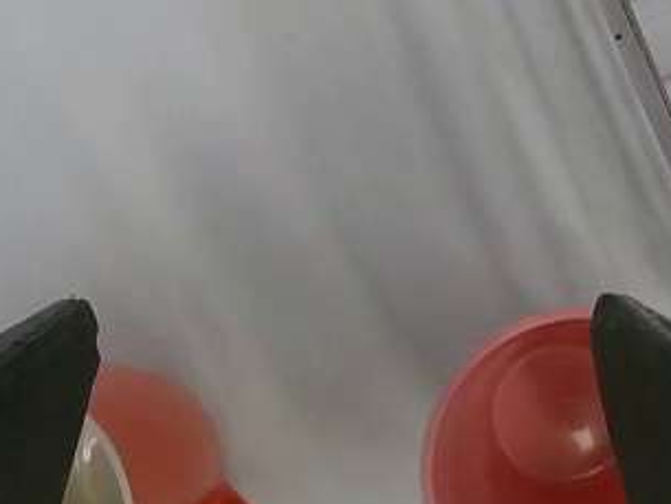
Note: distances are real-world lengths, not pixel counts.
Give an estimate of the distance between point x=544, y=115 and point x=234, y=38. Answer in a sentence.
Going straight from point x=544, y=115 to point x=234, y=38 covers 11.9 centimeters.

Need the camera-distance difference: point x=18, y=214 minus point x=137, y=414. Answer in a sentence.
From the camera, point x=18, y=214 is more distant than point x=137, y=414 by 8.7 centimeters.

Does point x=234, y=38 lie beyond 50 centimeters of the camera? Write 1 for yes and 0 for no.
0

